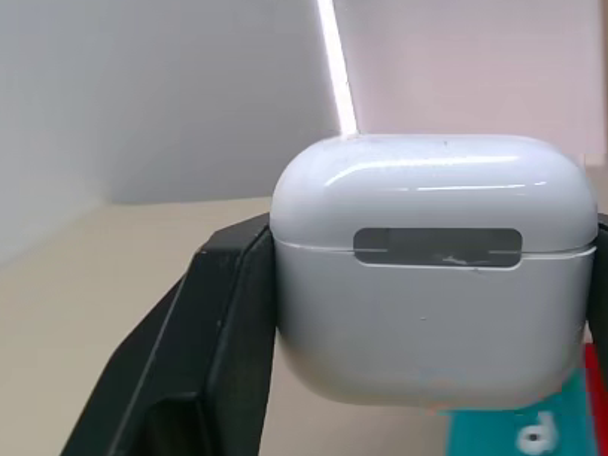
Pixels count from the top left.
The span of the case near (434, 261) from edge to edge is 4.6 centimetres.
